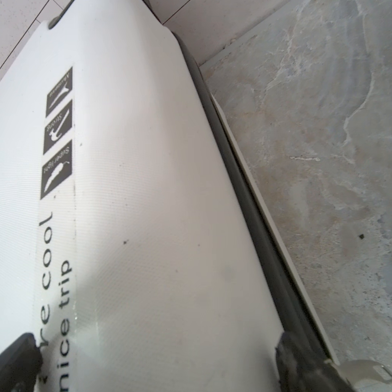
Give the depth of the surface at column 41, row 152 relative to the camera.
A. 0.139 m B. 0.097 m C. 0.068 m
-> A.
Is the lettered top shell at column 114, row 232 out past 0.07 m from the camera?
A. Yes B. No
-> A.
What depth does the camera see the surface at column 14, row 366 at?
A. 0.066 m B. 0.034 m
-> A.
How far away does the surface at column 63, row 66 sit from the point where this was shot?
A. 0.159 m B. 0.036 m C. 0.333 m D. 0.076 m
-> A.
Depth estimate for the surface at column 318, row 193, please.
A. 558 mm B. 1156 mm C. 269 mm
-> C.
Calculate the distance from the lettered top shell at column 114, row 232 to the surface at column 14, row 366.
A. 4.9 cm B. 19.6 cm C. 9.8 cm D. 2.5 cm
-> A.
